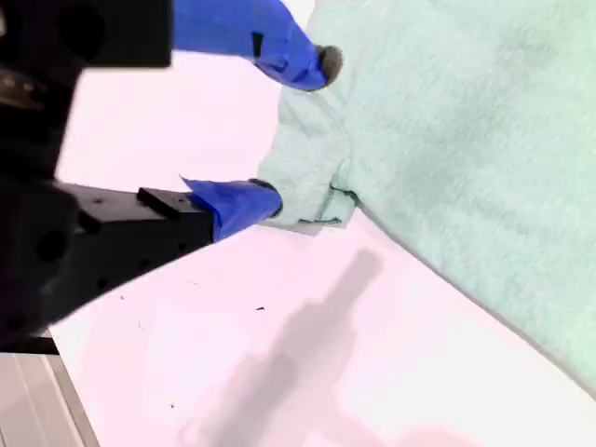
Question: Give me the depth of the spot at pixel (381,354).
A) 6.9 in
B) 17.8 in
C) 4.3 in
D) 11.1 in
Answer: A) 6.9 in

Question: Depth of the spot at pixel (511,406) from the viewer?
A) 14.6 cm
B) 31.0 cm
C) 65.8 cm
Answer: A) 14.6 cm

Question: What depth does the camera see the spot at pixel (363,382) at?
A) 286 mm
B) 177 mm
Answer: B) 177 mm

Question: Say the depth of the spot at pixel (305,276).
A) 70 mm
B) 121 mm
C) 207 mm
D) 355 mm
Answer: C) 207 mm

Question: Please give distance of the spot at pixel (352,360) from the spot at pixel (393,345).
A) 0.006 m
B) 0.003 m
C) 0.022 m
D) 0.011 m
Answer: C) 0.022 m

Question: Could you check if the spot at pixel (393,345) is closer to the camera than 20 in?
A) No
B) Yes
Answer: B) Yes

